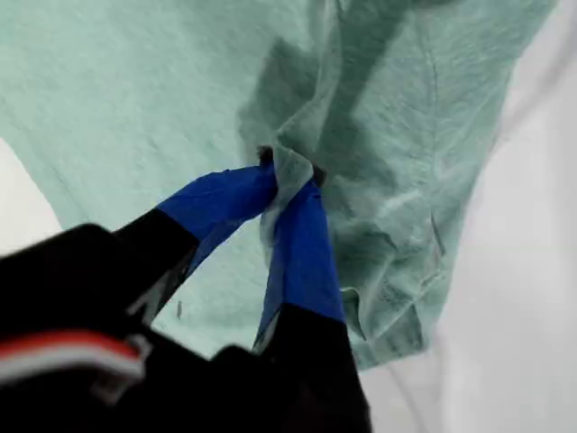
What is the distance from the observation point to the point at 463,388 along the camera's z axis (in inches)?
10.50

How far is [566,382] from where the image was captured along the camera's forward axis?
0.244 meters

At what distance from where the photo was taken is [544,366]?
24.5cm

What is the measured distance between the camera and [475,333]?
0.832 feet

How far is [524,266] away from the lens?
23.2 centimetres

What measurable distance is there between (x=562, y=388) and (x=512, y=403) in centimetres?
2.8

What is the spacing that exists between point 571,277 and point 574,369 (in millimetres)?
55

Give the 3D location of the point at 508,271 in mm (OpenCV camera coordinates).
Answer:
(118, 29, 235)

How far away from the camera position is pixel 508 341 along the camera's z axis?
0.814 feet

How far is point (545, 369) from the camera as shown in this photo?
24.6 cm

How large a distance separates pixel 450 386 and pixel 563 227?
0.380 ft

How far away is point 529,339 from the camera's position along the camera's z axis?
24.4 cm

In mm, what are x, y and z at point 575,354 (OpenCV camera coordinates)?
(154, 74, 237)

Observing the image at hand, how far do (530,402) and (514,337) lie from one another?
0.139 ft

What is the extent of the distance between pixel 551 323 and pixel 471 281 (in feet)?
0.147

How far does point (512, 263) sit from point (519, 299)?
0.022 meters

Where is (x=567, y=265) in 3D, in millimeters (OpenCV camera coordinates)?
(141, 25, 224)

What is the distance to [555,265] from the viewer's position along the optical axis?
0.226 m
